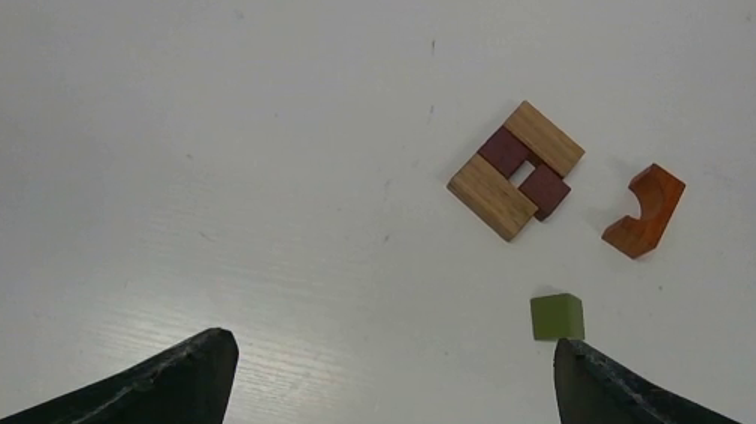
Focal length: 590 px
Which way should the gripper move sideways to bump into the green block near (556,314), left or right, from the camera's view?
Answer: Right.
Sideways bump of the green block near (556,314) with the gripper: leading edge is left or right, camera view?
Answer: Right.
